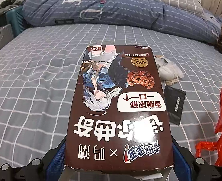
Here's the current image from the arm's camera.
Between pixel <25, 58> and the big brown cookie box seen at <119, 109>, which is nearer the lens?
big brown cookie box seen at <119, 109>
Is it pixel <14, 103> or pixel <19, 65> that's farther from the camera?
pixel <19, 65>
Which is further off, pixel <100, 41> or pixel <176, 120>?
pixel <100, 41>
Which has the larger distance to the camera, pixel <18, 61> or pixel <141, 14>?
pixel <141, 14>
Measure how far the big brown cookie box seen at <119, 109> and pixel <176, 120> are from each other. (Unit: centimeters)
17.7
